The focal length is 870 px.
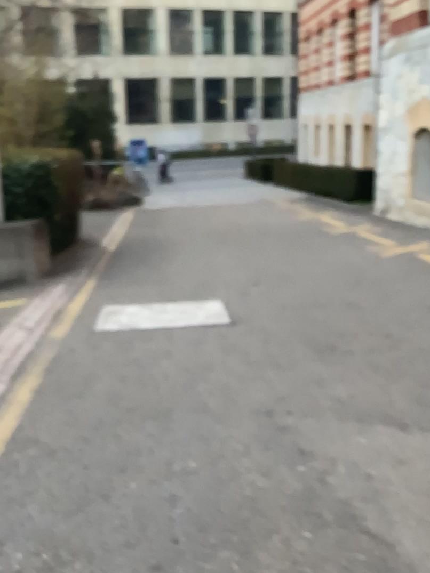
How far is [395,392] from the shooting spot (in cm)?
472

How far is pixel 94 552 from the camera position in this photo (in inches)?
118

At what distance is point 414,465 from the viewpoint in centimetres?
369

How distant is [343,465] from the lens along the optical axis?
3.73 m

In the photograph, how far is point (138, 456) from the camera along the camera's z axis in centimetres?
394

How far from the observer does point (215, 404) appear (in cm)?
467

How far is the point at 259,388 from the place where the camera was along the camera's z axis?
4.92 m

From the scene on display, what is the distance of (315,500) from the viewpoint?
11.0 ft
